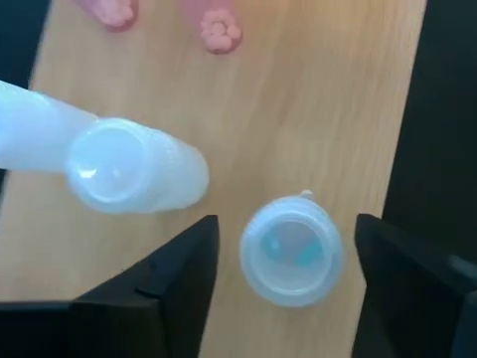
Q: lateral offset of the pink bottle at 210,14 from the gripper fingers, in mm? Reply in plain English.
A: The arm's lateral step to align the jaws with the pink bottle at 210,14 is 39 mm left.
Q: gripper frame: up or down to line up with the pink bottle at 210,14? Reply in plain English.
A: In gripper coordinates, pointing straight at the pink bottle at 210,14 requires the gripper to move up.
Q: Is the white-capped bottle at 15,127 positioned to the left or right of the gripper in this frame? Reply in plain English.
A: To grasp the white-capped bottle at 15,127, the jaws have to slide left.
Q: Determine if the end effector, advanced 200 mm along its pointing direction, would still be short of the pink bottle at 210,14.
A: nope
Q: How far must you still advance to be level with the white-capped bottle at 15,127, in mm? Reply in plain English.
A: The remaining forward travel before the fingers are even with the white-capped bottle at 15,127 is 23 mm.
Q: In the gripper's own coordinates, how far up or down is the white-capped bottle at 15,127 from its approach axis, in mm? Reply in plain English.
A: In the gripper's frame, the white-capped bottle at 15,127 sits relative to its pointing line, up or down, at 32 mm up.
